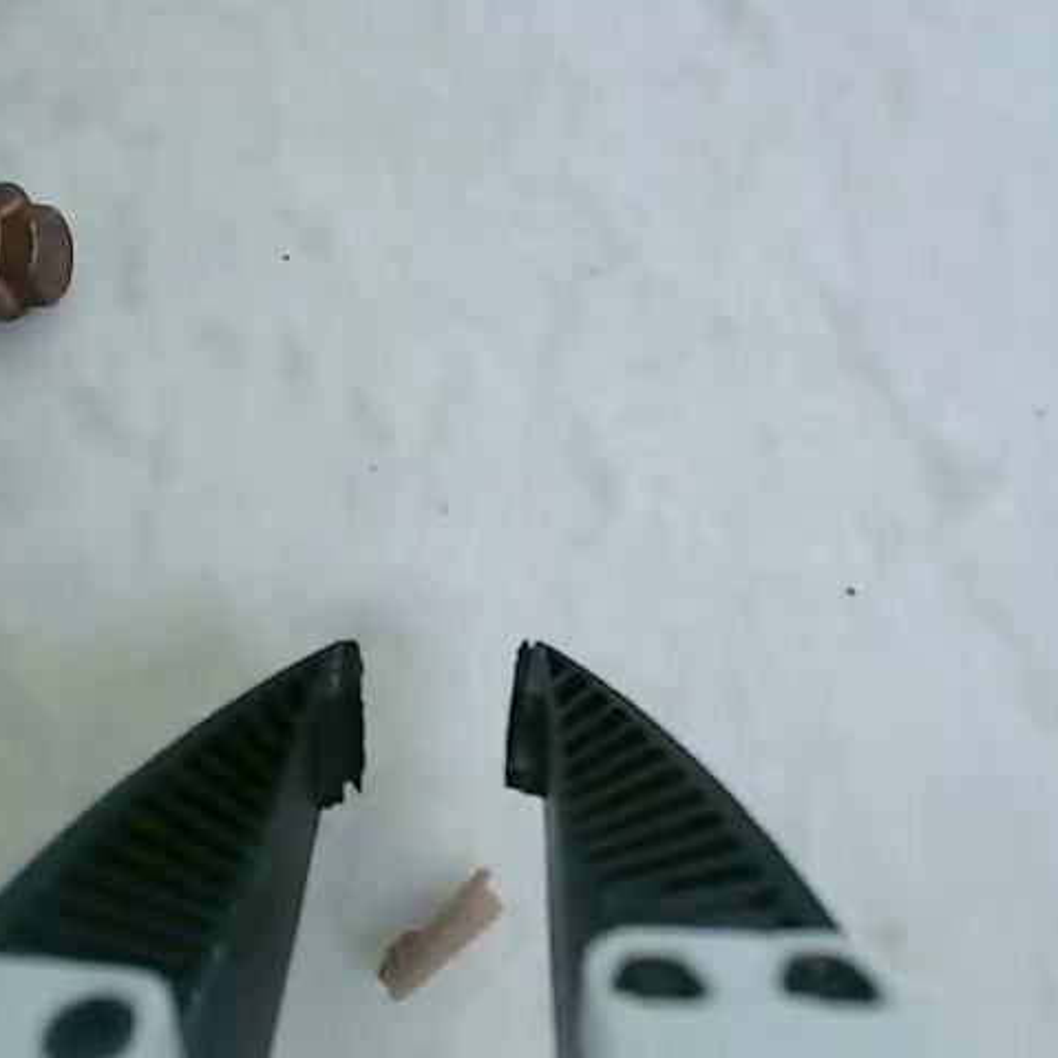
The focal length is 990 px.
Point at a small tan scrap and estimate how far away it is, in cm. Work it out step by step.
Location: (440, 937)
Edge pixels: (384, 984), (494, 888)
Span in pixels = √((494 - 384)² + (984 - 888)²) = 146 px
Actual span ≈ 2.0 cm
Depth = focal length · actual span / span in pixels = 990 · 2.0 / 146 = 13.6 cm
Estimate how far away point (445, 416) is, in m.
0.166
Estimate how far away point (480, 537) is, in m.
0.162
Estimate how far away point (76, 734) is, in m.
0.149
